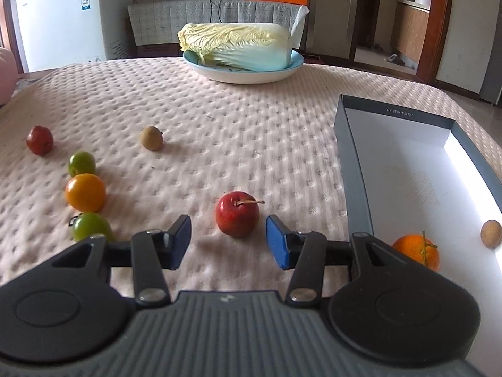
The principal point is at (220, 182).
Determine the vector, in inches, from the camera's origin to the red apple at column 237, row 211, with components along x right, y down, z forward.
Answer:
(0.2, 1.3, 6.2)
